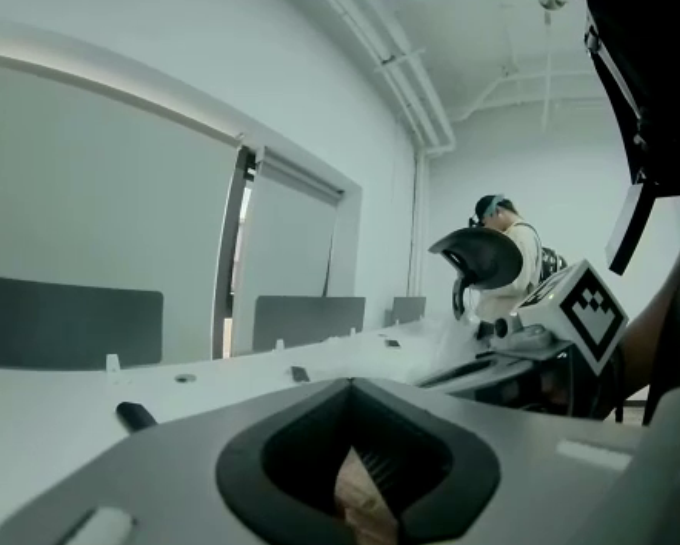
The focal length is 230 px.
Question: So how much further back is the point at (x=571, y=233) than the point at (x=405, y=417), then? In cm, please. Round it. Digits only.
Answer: 156

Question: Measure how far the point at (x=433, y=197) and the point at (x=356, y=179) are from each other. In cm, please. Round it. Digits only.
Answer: 132

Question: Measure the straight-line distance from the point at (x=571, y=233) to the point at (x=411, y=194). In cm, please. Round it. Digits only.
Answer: 167

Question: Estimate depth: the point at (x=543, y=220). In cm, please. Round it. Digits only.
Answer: 178

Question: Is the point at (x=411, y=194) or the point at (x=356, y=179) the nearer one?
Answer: point at (x=356, y=179)

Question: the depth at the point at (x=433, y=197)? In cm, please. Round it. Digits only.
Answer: 240

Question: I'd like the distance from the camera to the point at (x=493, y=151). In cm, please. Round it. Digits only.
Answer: 206

